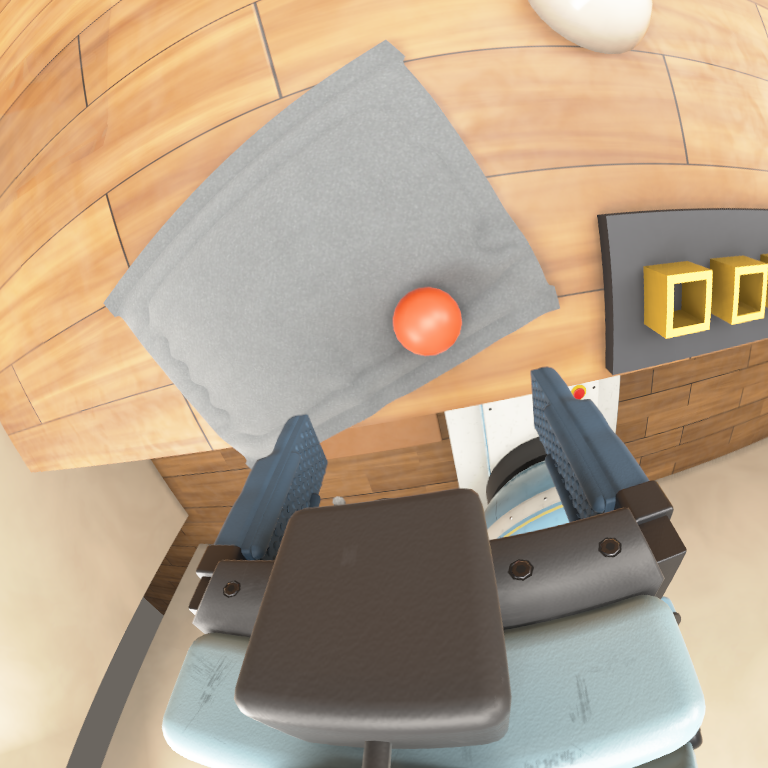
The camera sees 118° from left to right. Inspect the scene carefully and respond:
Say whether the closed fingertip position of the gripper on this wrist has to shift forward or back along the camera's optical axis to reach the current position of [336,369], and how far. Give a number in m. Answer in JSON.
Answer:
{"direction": "forward", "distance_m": 0.113}

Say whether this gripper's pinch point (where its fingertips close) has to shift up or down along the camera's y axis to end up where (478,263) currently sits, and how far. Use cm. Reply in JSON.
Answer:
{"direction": "up", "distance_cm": 9.2}

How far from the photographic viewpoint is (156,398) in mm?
306

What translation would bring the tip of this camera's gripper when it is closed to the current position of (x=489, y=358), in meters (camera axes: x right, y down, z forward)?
(0.061, -0.034, 0.110)

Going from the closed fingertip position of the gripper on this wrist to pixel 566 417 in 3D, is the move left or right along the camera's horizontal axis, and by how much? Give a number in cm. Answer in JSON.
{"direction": "right", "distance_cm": 4.2}

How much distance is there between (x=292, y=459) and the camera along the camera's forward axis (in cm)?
13.1

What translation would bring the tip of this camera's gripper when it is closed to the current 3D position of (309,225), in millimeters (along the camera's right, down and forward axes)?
(-63, -115, 60)

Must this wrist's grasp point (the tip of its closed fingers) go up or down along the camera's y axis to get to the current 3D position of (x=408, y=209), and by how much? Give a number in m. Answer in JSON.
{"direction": "up", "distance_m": 0.122}

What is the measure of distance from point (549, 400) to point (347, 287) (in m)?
0.157

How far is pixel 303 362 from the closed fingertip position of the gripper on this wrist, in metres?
0.134

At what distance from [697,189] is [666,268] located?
85 mm

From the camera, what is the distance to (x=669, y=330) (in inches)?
7.80

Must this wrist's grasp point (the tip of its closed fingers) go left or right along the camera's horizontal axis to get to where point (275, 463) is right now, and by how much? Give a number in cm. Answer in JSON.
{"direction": "left", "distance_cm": 5.6}

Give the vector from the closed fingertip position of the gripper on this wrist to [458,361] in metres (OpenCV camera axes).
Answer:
(0.037, -0.032, 0.106)

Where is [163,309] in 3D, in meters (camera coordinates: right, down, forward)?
(-0.177, -0.060, 0.258)

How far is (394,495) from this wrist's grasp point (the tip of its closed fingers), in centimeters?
130.0

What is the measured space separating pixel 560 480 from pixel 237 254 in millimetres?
232

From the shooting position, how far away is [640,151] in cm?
18.2

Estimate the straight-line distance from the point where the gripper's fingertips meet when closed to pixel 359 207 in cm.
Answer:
13.9

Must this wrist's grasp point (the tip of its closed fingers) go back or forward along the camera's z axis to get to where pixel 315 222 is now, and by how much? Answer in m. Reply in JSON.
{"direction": "forward", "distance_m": 0.059}
